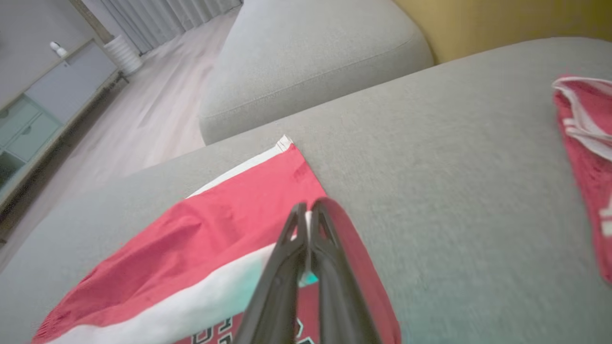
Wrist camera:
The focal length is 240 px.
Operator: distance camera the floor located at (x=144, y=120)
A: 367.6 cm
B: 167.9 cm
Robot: B
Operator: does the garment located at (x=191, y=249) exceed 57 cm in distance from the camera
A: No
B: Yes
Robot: A
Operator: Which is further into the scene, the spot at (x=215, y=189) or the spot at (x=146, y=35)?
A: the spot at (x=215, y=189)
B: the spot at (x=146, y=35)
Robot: B
